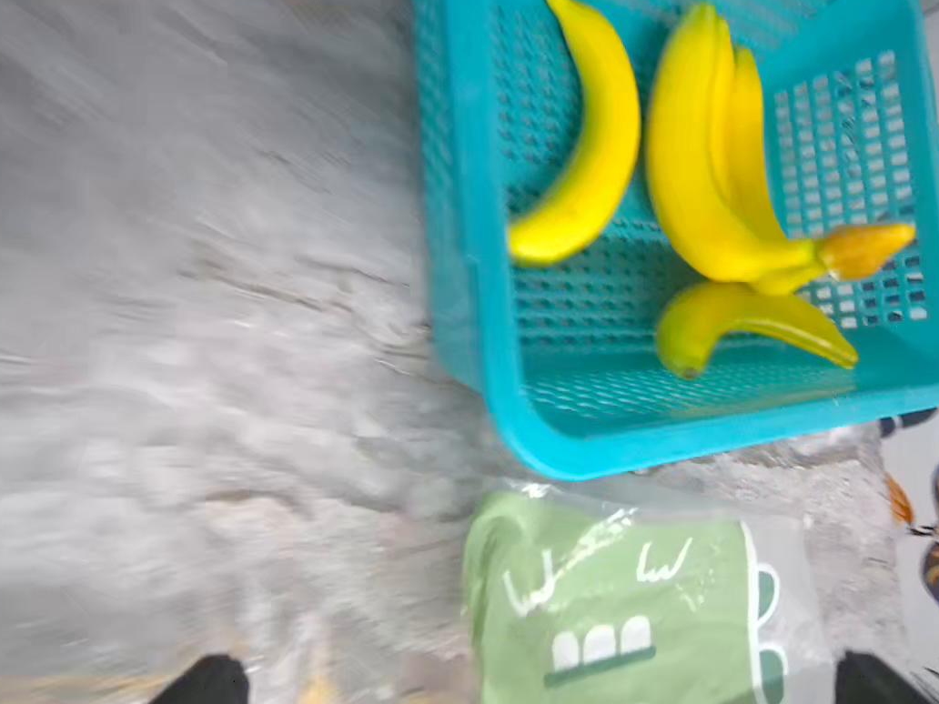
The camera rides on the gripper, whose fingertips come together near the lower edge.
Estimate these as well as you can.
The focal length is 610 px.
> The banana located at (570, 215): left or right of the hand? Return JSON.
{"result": "right"}
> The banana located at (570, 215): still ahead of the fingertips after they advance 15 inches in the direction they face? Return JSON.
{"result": false}
